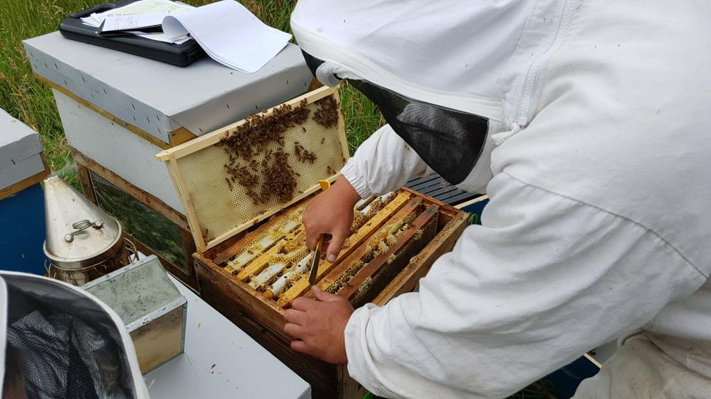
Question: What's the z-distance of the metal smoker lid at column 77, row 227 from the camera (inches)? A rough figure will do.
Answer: The metal smoker lid at column 77, row 227 sits about 49 in away.

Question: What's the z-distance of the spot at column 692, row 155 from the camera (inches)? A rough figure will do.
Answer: The spot at column 692, row 155 sits about 33 in away.

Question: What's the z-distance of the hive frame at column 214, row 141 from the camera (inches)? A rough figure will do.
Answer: The hive frame at column 214, row 141 sits about 56 in away.

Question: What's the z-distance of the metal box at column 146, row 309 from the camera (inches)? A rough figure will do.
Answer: The metal box at column 146, row 309 sits about 42 in away.

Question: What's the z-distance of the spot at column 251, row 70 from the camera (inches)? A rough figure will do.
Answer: The spot at column 251, row 70 sits about 59 in away.

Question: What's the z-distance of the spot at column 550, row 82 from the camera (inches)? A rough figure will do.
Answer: The spot at column 550, row 82 sits about 35 in away.

